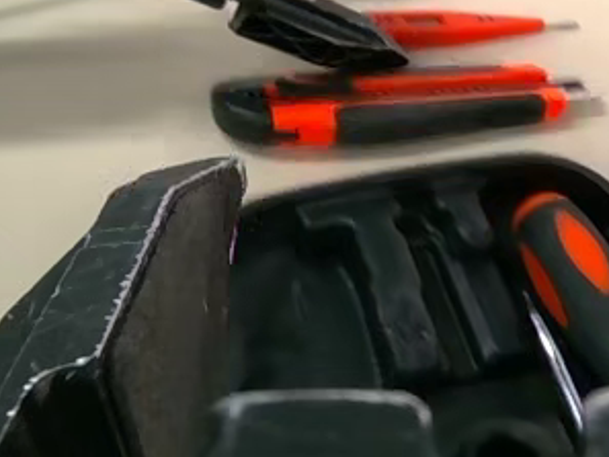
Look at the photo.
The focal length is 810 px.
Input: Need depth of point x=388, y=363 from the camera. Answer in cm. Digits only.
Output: 23.2
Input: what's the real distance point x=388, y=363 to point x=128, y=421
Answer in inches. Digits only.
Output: 6.8
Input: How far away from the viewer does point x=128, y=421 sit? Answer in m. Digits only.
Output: 0.066
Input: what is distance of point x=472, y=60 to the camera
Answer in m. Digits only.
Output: 0.352
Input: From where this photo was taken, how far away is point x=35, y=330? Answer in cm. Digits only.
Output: 6.6
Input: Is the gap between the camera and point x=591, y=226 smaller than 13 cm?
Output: No
